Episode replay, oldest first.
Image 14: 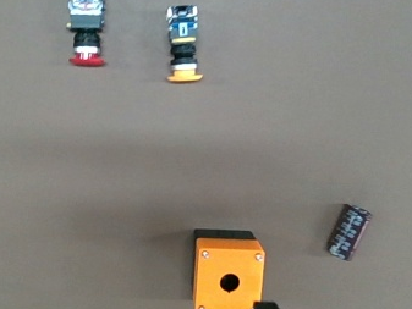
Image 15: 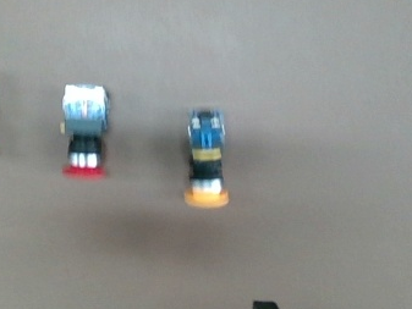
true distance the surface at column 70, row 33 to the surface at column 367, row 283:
36 cm
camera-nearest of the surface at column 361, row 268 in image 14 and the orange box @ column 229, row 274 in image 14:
The orange box @ column 229, row 274 in image 14
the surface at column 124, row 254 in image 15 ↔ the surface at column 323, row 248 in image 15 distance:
18 cm
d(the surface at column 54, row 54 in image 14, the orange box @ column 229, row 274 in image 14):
31 cm
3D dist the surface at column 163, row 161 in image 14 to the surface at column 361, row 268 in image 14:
28 cm
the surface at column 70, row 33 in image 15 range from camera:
41 cm
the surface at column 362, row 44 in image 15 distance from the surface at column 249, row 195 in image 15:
16 cm
